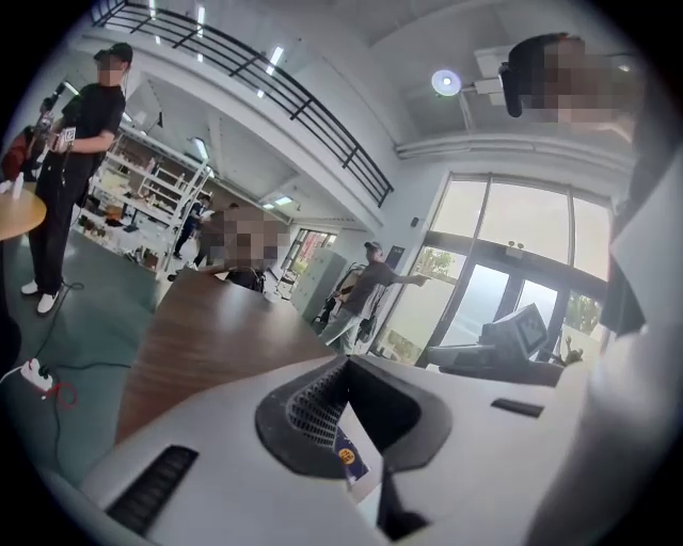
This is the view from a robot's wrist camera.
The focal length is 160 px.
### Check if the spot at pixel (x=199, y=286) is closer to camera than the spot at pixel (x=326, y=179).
Yes

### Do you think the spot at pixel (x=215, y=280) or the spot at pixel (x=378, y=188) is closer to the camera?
The spot at pixel (x=215, y=280)

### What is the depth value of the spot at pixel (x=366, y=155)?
9.6 feet

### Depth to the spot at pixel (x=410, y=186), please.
11.0 feet

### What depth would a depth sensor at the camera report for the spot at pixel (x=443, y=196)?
9.7 feet

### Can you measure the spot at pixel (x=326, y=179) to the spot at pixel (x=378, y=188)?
5.0 feet

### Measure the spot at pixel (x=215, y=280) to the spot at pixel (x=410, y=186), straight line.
13.3 feet

